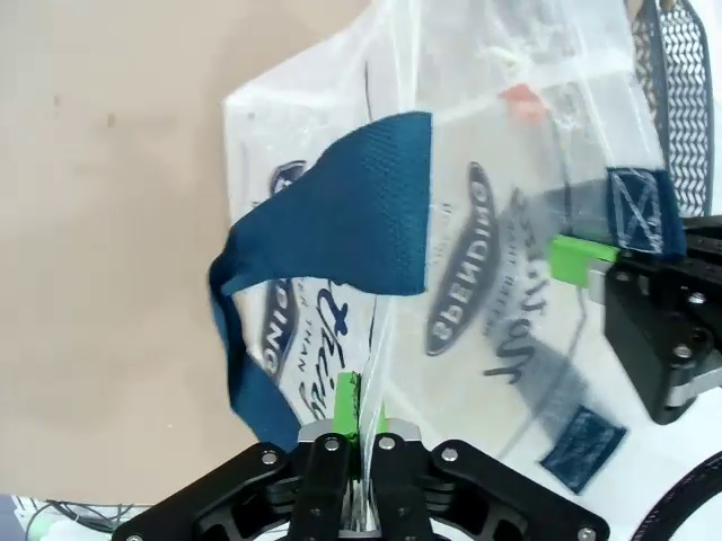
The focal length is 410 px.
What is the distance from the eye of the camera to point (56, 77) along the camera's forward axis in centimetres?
24.7

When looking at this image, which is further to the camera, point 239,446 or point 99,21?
point 239,446

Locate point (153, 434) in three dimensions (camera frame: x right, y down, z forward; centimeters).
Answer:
(-22.3, 14.8, 36.5)

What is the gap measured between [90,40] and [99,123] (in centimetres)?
8.4

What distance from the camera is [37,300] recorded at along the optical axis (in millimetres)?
289

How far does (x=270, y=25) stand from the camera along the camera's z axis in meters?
0.314

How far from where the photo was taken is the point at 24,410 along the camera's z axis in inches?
11.73

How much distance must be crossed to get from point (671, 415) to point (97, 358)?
421mm

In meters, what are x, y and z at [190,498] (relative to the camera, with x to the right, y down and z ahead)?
(-0.042, 0.048, 0.080)

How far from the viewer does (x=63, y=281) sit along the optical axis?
0.297 metres

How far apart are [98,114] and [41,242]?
4.92 inches

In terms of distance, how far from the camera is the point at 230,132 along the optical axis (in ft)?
1.066

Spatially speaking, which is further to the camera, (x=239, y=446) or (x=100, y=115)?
(x=239, y=446)

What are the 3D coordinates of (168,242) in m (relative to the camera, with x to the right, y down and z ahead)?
(-0.179, -0.044, 0.332)

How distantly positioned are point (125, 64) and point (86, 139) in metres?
0.074

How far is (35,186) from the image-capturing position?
0.871 ft

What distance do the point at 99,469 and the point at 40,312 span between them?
183 millimetres

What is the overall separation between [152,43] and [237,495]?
36.6cm

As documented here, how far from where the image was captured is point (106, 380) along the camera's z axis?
1.093 ft

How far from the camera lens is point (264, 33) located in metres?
0.315
